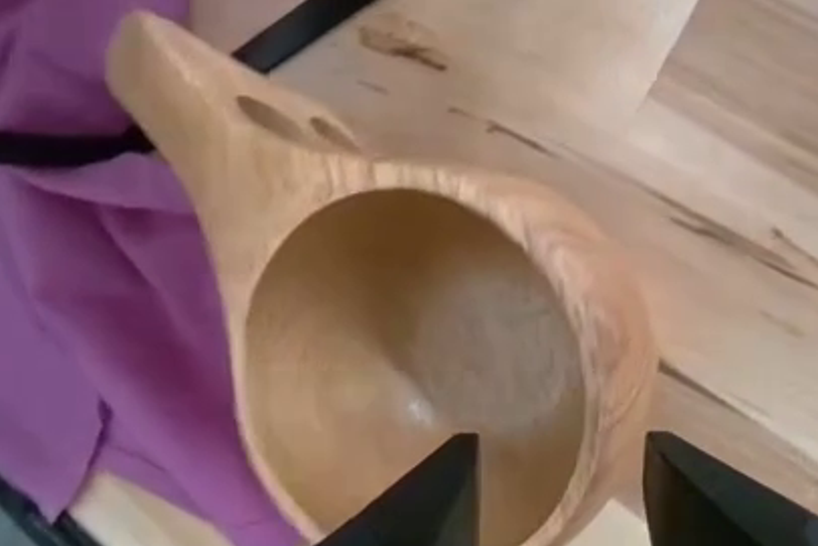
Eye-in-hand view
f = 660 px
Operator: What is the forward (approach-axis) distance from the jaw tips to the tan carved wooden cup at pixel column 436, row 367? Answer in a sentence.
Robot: For the fingertips to be even with the tan carved wooden cup at pixel column 436, row 367, the arm must advance 77 mm.
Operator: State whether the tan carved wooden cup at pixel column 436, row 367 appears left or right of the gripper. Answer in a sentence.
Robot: Measured against the claw, the tan carved wooden cup at pixel column 436, row 367 lies left.
